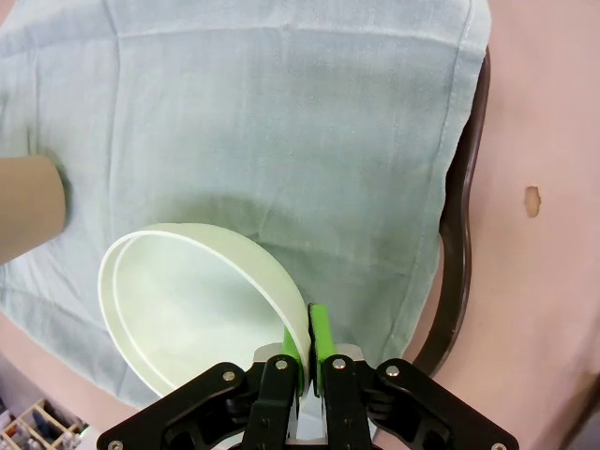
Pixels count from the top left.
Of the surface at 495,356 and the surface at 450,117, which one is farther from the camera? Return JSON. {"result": "surface at 495,356"}
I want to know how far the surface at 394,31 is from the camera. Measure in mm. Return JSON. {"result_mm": 124}
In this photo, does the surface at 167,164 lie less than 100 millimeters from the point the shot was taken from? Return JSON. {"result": false}
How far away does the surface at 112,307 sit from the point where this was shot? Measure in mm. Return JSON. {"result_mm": 157}
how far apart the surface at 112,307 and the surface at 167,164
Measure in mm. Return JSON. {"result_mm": 84}
